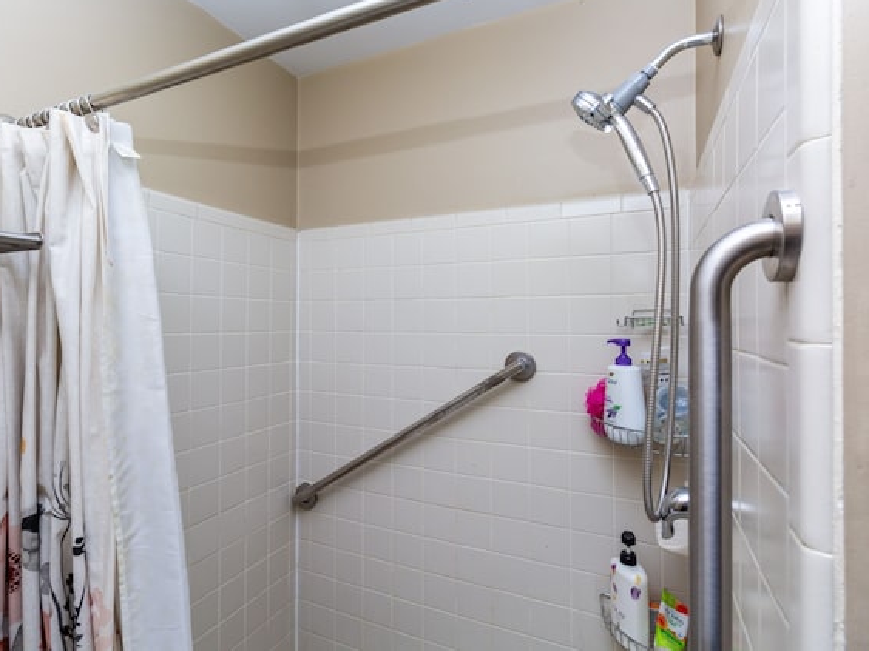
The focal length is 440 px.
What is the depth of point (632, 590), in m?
1.002
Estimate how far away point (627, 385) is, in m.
0.992
